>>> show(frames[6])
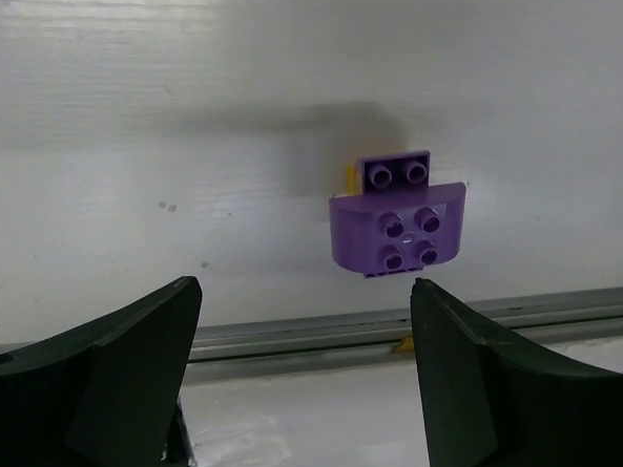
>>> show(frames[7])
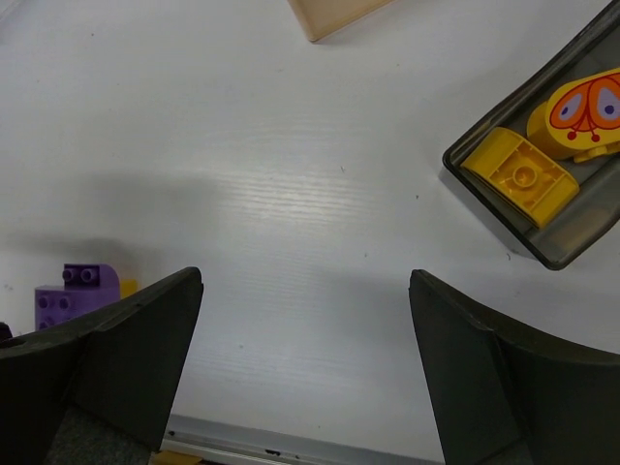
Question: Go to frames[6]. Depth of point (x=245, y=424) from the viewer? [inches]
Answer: Around 11.6 in.

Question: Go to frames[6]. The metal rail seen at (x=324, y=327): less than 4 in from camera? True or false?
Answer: false

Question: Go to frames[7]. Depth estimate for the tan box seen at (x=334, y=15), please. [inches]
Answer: Close to 10.4 in.

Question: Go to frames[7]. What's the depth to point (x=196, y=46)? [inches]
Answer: It's roughly 11.4 in from the lens.

